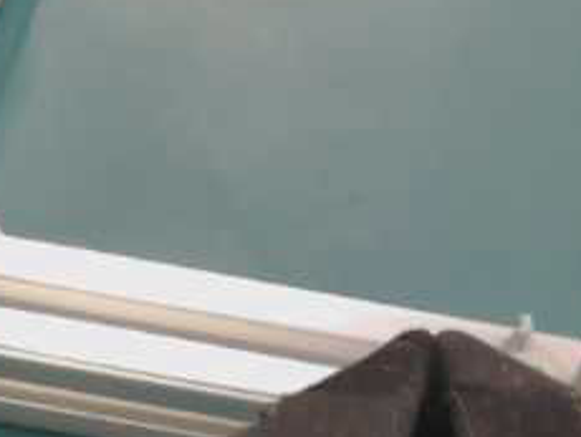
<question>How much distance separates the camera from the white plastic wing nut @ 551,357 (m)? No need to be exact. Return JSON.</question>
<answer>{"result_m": 0.34}</answer>
